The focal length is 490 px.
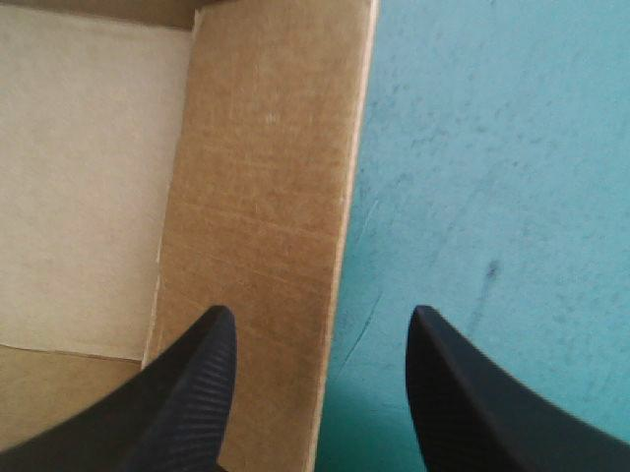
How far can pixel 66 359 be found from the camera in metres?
0.25

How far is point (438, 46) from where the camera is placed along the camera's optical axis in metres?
0.26

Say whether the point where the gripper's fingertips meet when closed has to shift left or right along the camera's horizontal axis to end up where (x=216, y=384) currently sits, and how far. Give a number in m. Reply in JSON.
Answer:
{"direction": "left", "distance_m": 0.022}

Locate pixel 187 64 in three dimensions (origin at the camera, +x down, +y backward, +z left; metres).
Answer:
(-0.077, -0.252, 0.065)

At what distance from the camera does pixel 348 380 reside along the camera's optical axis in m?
0.26

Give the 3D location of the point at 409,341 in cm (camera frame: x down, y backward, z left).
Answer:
(3.1, -11.6, -2.3)

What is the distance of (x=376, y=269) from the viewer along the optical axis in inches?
10.15

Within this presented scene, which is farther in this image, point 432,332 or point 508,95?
point 508,95

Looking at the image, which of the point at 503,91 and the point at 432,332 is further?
the point at 503,91

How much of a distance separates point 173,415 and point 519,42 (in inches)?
10.10

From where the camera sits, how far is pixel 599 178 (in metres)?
0.26

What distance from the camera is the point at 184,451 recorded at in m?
0.08

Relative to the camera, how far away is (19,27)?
0.25m

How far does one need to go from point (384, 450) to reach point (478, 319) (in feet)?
0.28

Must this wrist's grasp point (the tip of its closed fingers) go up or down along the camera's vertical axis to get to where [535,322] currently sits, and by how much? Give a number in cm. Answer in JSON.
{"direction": "down", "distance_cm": 2.6}

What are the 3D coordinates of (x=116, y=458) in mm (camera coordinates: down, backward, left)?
(30, -61, 24)

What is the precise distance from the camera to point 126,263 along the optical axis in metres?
0.25

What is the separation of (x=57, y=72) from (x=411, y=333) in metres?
0.23

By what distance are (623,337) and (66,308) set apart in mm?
293

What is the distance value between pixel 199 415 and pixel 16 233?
0.691ft

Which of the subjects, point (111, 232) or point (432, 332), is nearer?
point (432, 332)

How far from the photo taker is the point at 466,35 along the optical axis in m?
0.26

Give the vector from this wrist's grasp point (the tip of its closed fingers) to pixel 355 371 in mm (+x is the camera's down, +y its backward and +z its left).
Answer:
(52, -136, -21)

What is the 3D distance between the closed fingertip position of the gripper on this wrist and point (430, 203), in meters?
0.15
